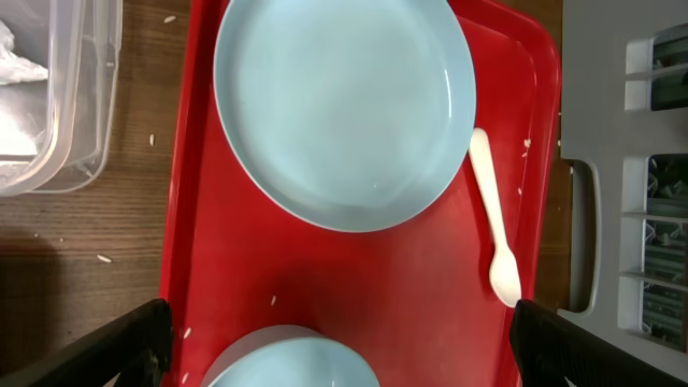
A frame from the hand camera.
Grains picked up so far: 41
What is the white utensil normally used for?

It is normally used for eating or scooping food.

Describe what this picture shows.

A red tray on a wooden table holds light blue dishes and a white spoon, with a clear plastic container to the left and a grey plastic crate or rack to the right.

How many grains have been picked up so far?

41 grains

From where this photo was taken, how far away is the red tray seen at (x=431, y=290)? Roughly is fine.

28 centimetres

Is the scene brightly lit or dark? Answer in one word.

Bright

